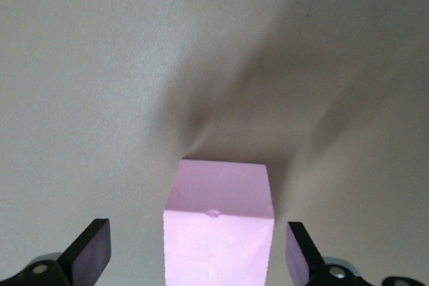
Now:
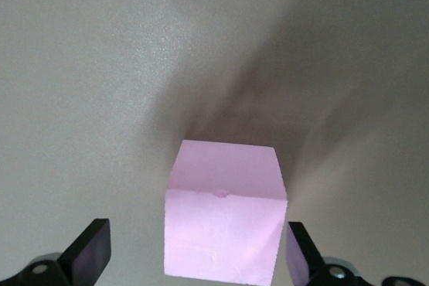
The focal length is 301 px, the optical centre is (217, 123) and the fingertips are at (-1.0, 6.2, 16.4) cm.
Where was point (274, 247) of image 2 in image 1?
[264, 261]
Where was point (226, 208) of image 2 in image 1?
[219, 227]
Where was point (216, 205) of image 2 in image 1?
[209, 225]
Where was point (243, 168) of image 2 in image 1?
[235, 188]
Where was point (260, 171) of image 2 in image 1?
[251, 190]
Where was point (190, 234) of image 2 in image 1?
[187, 250]
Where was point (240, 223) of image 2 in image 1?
[232, 239]
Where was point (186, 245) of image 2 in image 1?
[184, 260]
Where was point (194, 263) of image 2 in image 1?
[192, 276]
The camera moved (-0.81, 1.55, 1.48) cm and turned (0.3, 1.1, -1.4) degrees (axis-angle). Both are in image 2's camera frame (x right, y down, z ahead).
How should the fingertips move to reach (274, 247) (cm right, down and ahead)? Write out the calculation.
In image 1: (264, 261)
Lens distortion: small
Without the rotation = (264, 261) rotated by (-0.3, -1.1, 1.4) degrees = (255, 264)
Shift in x = 255 - 274 = -19 px
Pixels from centre = 255 - 217 = 38 px
Depth = (focal length * move right - pixels from centre * move ahead) / shift = (301 * (-0.81) - 38 * 1.48) / (-19) = (-243.81 - 56.24) / (-19) = -300.05 / (-19) = 15.8 cm
Right of the camera = (x - centre x) * depth / focal length = (274 - 217) * 15.8 / 301 = 3.0 cm
Down from the camera = (y - centre y) * depth / focal length = (247 - 123) * 15.8 / 301 = 6.5 cm
From the fingertips = (right, down, depth) - fingertips = (3.0, 6.5, 15.8) - (-1.0, 6.2, 16.4) = (4.0, 0.3, -0.6) cm
Is that point where the fingertips would close? maybe
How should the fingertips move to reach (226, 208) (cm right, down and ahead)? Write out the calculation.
In image 1: (219, 227)
Lens distortion: small
Without the rotation = (219, 227) rotated by (-0.3, -1.1, 1.4) degrees = (211, 229)
Shift in y = 229 - 208 = 21 px
Pixels from centre = 229 - 123 = 106 px
Depth = (focal length * move down - pixels from centre * move ahead) / shift = (301 * 1.55 - 106 * 1.48) / 21 = (466.55 - 156.88) / 21 = 309.67 / 21 = 14.7 cm
Right of the camera = (x - centre x) * depth / focal length = (226 - 217) * 14.7 / 301 = 0.4 cm
Down from the camera = (y - centre y) * depth / focal length = (208 - 123) * 14.7 / 301 = 4.2 cm
From the fingertips = (right, down, depth) - fingertips = (0.4, 4.2, 14.7) - (-1.0, 6.2, 16.4) = (1.4, -2.0, -1.7) cm
Is that point where the fingertips would close? no
